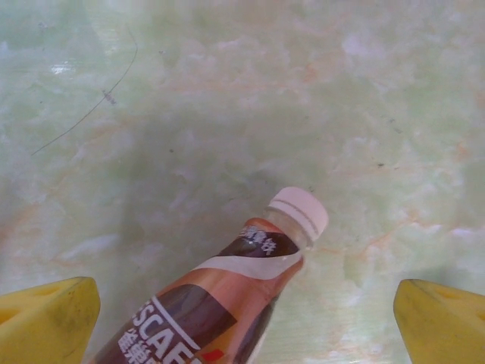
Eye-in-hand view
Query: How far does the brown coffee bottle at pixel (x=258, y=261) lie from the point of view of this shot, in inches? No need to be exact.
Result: 5 inches from the camera.
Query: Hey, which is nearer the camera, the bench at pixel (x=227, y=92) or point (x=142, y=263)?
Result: The closer one is point (x=142, y=263).
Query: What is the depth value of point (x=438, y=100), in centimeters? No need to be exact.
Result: Depth: 22 centimeters.
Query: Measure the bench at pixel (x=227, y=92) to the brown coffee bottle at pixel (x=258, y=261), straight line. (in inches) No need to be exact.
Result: It's about 4 inches.
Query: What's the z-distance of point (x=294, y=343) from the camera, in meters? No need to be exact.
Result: Somewhere near 0.17 meters.
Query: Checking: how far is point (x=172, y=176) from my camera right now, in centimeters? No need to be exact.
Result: Its depth is about 18 centimeters.
